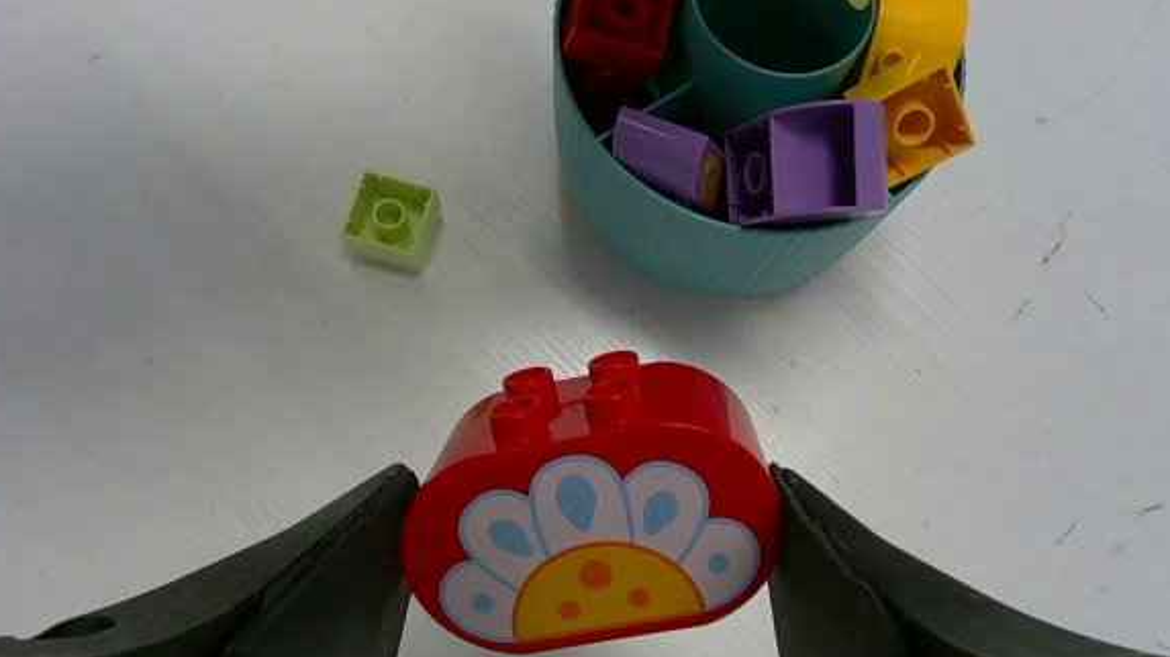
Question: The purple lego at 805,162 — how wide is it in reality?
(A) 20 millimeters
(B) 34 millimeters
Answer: B

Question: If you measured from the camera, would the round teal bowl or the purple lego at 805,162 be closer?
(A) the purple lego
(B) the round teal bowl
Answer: A

